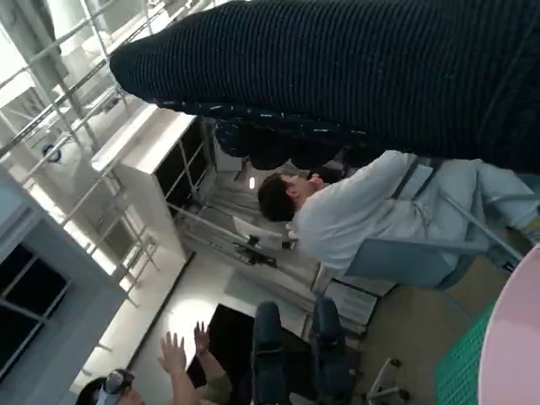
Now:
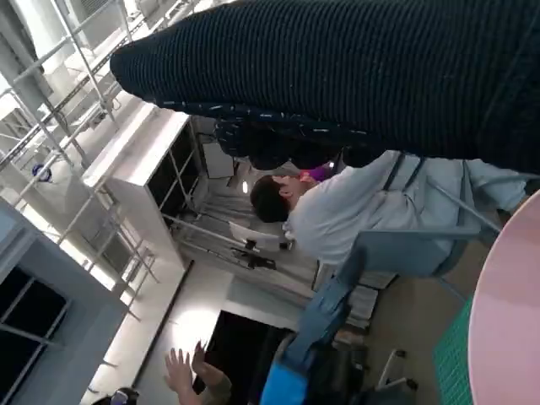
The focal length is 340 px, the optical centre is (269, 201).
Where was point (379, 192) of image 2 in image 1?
[387, 200]
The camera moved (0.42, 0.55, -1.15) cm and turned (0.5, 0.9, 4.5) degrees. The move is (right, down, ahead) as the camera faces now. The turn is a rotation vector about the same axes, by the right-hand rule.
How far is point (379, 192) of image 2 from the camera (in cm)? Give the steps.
In image 1: (387, 200)
Lens distortion: small
Without the rotation = (387, 200) rotated by (-0.5, -0.9, -4.5) degrees = (381, 194)
Disparity in x = 381 − 379 = 2 px, too small to triangulate
Estimated depth ≈ 108.6 cm
